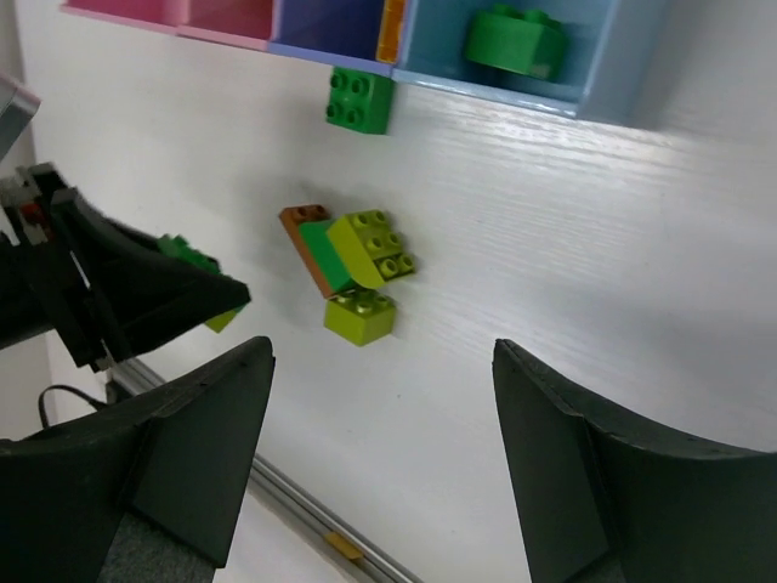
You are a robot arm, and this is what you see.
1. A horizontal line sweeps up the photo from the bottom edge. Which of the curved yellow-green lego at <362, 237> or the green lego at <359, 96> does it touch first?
The curved yellow-green lego
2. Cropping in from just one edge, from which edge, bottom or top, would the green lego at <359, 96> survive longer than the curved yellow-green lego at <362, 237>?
Bottom
